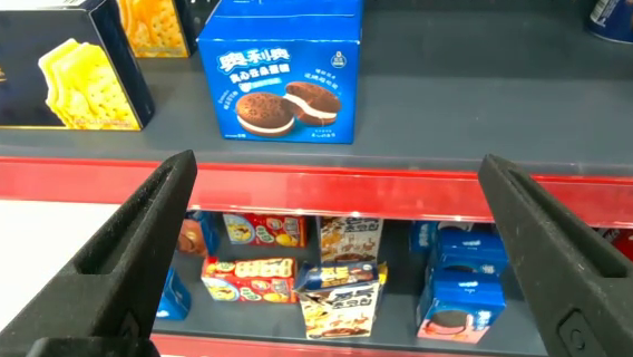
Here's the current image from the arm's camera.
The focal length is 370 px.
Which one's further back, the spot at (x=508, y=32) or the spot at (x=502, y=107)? The spot at (x=508, y=32).
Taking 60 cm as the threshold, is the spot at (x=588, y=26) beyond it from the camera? No.
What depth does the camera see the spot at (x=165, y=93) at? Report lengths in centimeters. About 32.2 cm.
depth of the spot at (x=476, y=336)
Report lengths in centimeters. About 54.2 cm.
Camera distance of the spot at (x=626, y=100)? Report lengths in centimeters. About 32.5 cm.
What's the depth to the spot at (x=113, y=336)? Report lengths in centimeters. About 6.9 cm.
